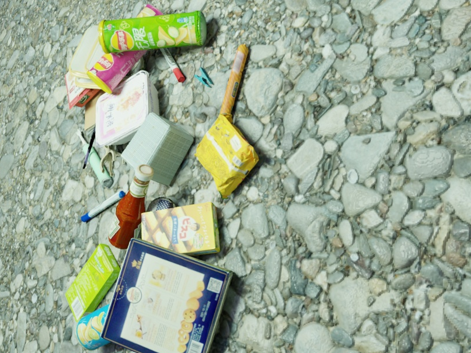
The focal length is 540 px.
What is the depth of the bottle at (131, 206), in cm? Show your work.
Opposite edges: (146, 164), (116, 247)
Actual span parallel to the image plane ~ 17.3 cm
Span in the image = sqrt((146 - 116)**2 + (247 - 164)**2) = 88 px
Depth = focal length * actual span / span in the image = 540 * 17.3 / 88 = 106.2 cm
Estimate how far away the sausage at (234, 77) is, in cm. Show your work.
Opposite edges: (244, 44), (225, 116)
Actual span parallel to the image plane ~ 14.0 cm
Span in the image = sqrt((244 - 225)**2 + (116 - 44)**2) = 74 px
Depth = focal length * actual span / span in the image = 540 * 14.0 / 74 = 102.2 cm
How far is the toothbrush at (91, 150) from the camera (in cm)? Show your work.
Opposite edges: (81, 131), (103, 186)
Actual span parallel to the image plane ~ 14.3 cm
Span in the image = sqrt((103 - 81)**2 + (186 - 131)**2) = 59 px
Depth = focal length * actual span / span in the image = 540 * 14.3 / 59 = 130.9 cm
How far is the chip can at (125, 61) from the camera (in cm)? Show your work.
Opposite edges: (161, 11), (97, 85)
Actual span parallel to the image plane ~ 21.9 cm
Span in the image = sqrt((161 - 97)**2 + (85 - 11)**2) = 98 px
Depth = focal length * actual span / span in the image = 540 * 21.9 / 98 = 120.7 cm
